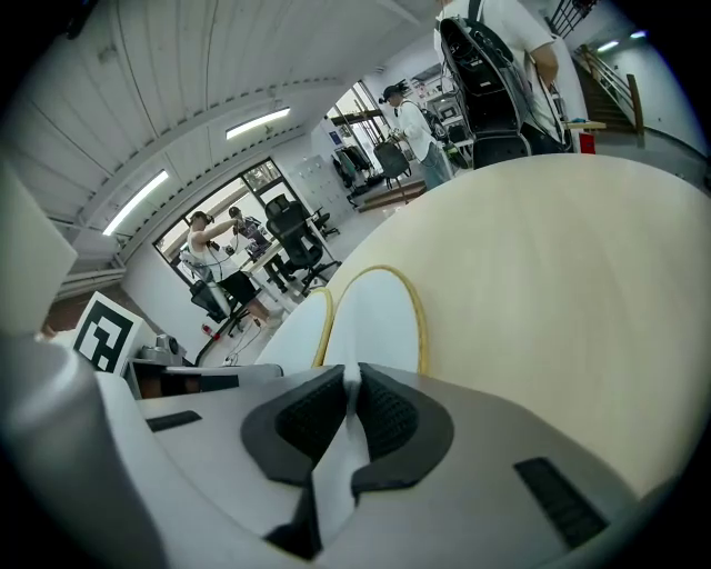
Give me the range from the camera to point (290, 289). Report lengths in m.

2.78

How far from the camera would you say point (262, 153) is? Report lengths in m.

3.38

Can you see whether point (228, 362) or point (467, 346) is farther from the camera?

point (228, 362)

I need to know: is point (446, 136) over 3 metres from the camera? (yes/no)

No

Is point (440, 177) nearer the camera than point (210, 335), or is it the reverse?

point (440, 177)

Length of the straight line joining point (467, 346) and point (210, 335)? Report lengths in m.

4.54

